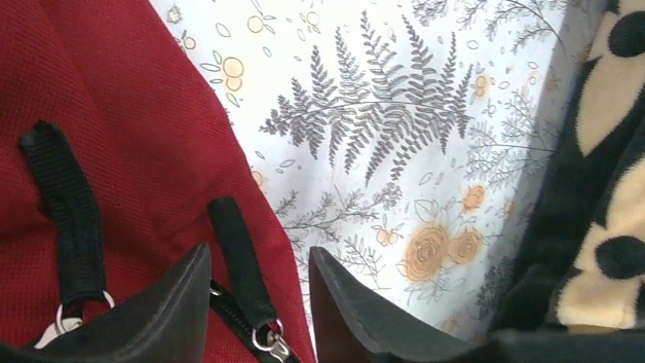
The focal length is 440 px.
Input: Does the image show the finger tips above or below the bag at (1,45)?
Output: In the image, the finger tips are below the bag at (1,45).
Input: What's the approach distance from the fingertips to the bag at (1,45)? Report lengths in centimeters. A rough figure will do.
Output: Around 4 cm forward.
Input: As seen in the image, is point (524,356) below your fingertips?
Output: Yes.
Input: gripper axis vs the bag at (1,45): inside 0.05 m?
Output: no
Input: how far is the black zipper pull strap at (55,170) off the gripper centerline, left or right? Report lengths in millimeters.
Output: Should be 66 mm left.
